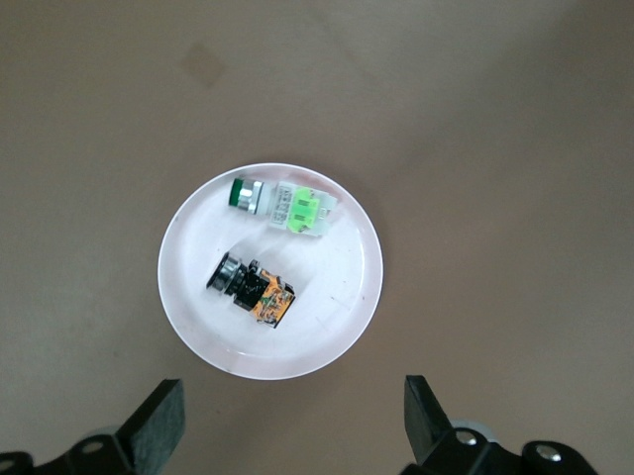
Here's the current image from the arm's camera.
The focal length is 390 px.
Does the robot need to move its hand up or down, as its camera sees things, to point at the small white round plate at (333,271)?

Up.

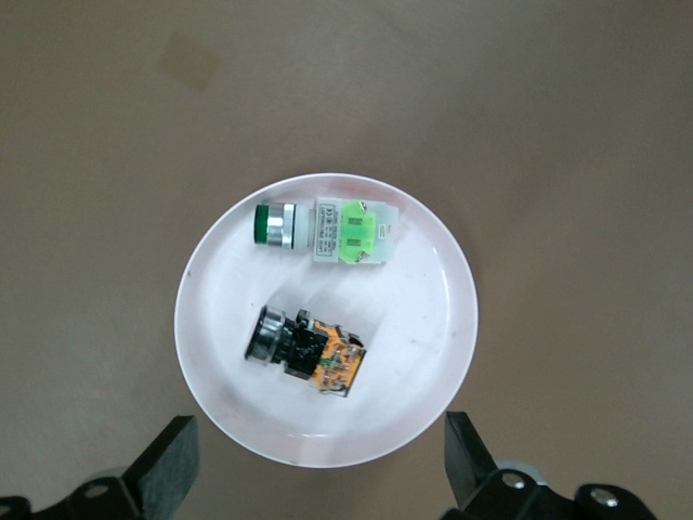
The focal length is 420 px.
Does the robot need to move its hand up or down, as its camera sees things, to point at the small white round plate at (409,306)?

Up.

